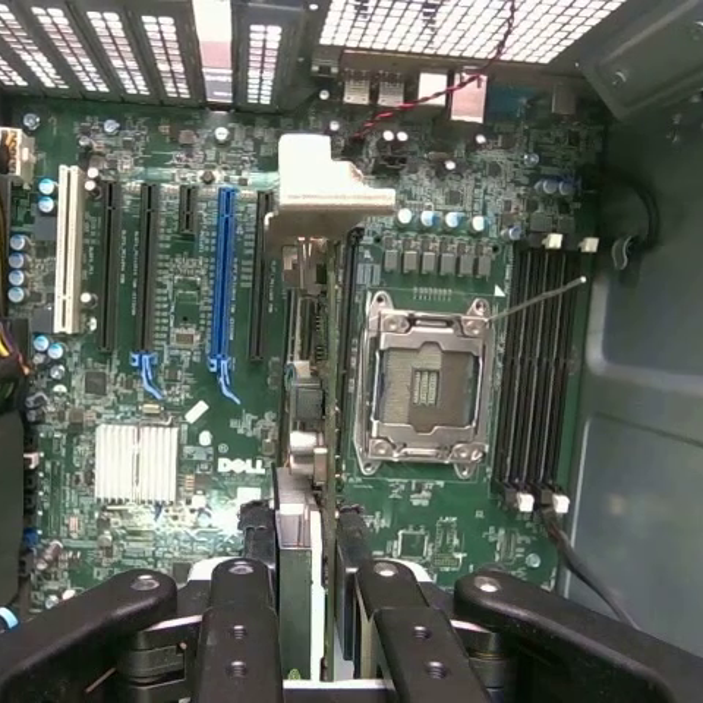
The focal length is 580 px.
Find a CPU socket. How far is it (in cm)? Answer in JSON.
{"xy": [423, 365], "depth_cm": 32.0}
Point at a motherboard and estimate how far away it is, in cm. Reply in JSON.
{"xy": [150, 292], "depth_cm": 30.4}
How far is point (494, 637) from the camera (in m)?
0.098
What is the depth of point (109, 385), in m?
0.314
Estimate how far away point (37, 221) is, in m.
0.303
